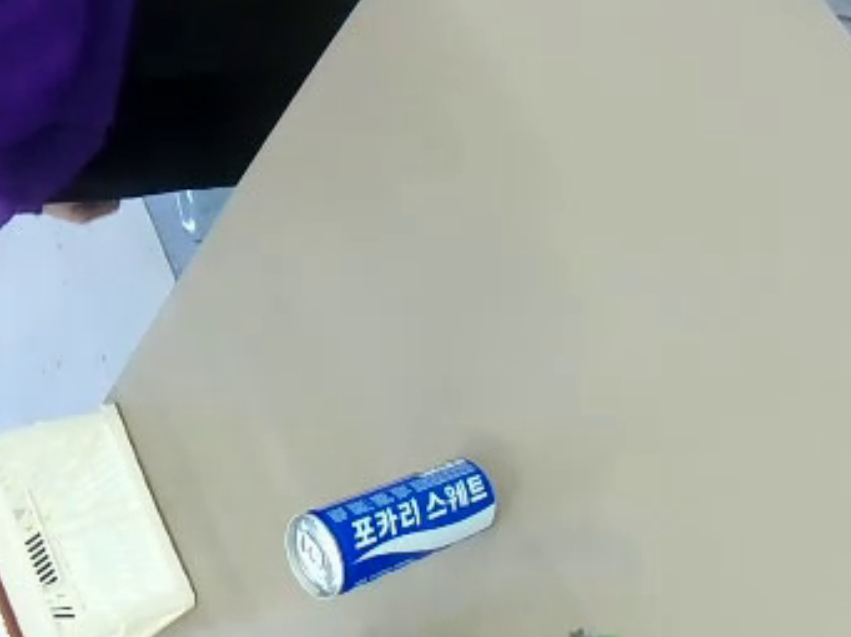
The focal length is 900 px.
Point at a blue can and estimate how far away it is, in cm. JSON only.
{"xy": [350, 540], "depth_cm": 50.3}
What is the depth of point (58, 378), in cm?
318.7
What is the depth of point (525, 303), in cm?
52.5
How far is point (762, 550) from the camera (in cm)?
43.2
